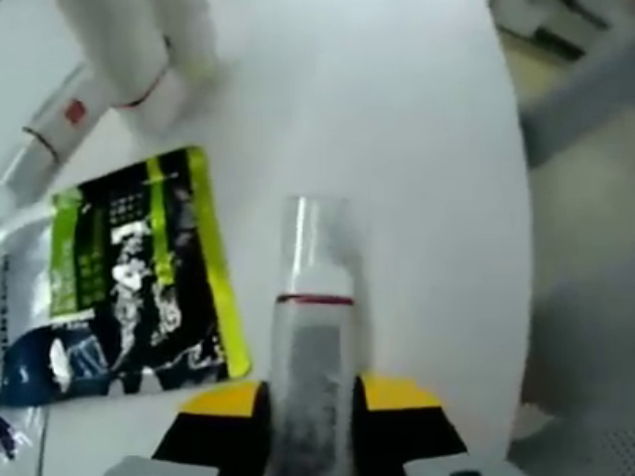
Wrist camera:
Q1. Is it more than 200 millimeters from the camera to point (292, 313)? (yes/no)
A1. no

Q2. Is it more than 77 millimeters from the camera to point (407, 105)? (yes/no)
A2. yes

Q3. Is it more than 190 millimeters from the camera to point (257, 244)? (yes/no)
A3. no

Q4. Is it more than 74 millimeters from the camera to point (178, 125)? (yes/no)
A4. yes

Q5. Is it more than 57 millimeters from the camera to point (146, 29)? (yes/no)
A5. yes

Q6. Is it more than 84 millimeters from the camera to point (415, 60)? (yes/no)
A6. yes

